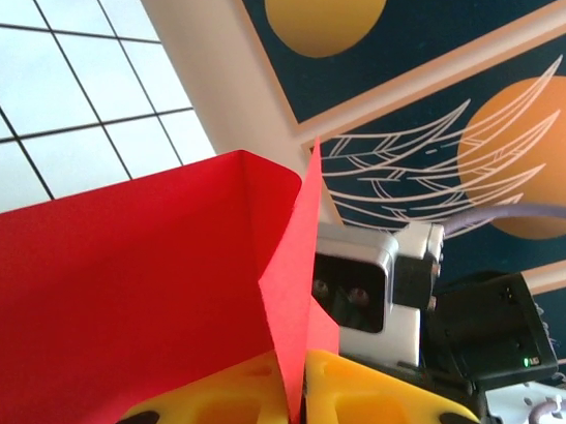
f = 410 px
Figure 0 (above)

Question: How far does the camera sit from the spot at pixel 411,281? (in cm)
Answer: 16.8

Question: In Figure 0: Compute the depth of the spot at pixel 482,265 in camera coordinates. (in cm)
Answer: 63.5

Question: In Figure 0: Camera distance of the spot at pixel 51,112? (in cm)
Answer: 38.1

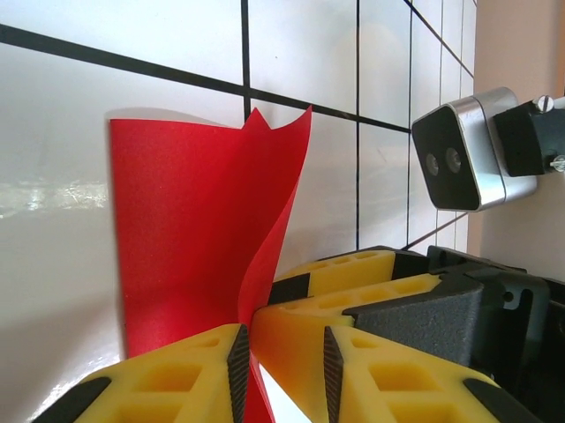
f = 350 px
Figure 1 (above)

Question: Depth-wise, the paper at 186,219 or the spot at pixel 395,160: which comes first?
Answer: paper at 186,219

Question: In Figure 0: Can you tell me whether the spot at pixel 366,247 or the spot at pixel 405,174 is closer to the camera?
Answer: spot at pixel 366,247

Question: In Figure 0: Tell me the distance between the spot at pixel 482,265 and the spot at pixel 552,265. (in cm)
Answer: 9.9

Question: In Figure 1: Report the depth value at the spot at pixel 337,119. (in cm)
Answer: 19.6

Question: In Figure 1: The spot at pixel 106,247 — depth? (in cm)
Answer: 9.7

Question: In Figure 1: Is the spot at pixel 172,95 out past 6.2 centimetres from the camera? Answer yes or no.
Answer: Yes

